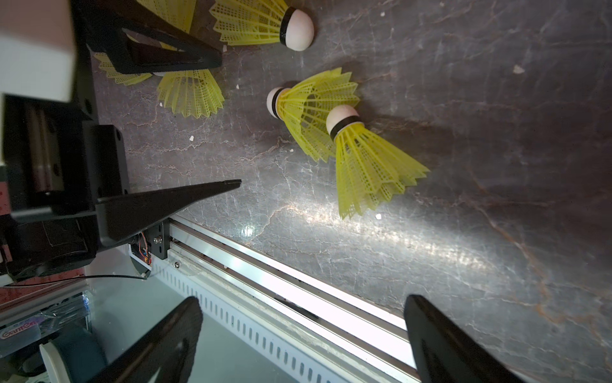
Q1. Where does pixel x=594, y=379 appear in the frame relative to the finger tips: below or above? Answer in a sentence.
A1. In the frame, pixel x=594, y=379 is below the finger tips.

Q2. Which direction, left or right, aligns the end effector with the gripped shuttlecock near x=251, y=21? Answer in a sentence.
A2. With the gripper as reference, the gripped shuttlecock near x=251, y=21 sits to the left.

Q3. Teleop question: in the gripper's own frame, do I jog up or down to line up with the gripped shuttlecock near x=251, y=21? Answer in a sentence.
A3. In the gripper's frame, the vertical direction toward the gripped shuttlecock near x=251, y=21 is up.

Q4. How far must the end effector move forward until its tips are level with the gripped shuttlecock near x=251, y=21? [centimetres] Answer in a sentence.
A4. In the pointing direction, the distance still to close between the jaws and the gripped shuttlecock near x=251, y=21 is 15 cm.

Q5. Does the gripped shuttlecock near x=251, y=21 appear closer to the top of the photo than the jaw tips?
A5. Yes.

